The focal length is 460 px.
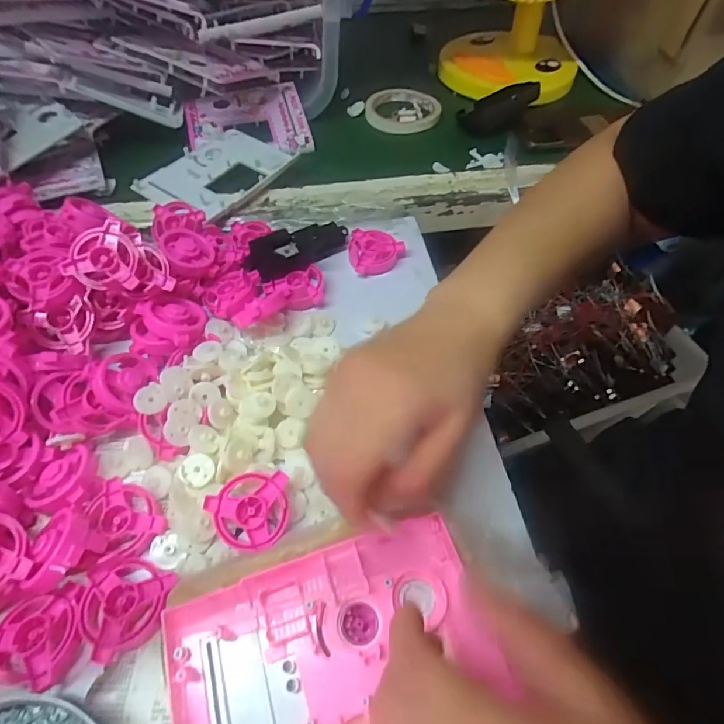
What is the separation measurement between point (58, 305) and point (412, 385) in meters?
0.307

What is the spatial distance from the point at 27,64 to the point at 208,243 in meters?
0.299

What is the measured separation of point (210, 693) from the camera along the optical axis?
23.8 cm

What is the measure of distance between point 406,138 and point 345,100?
0.128 m

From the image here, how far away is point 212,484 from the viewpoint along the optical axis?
1.046 ft

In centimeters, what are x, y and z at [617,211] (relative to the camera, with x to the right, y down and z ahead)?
(18.3, -10.8, 33.1)

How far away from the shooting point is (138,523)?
303 mm

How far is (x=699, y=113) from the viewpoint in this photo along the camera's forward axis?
287 millimetres

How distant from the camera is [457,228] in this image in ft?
1.738

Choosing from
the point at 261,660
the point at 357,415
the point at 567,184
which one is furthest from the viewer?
the point at 567,184

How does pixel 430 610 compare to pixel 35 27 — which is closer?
pixel 430 610

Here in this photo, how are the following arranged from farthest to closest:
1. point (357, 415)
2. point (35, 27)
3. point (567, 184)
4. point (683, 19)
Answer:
point (683, 19) > point (35, 27) > point (567, 184) > point (357, 415)

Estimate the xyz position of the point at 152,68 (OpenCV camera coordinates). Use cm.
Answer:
(-23.7, -33.1, 51.4)

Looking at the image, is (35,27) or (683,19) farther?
(683,19)

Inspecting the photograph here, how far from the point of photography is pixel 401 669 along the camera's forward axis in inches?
7.23

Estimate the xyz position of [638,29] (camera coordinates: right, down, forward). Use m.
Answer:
(0.349, -0.419, 0.578)

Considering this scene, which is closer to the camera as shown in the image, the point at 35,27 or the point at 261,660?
the point at 261,660

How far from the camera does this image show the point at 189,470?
314 millimetres

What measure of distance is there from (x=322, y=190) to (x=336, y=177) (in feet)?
0.198

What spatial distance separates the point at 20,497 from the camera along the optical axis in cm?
30.2

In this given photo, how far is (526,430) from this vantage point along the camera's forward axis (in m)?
0.650

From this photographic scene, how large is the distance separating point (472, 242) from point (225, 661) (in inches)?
18.63

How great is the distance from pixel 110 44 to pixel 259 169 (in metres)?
0.213
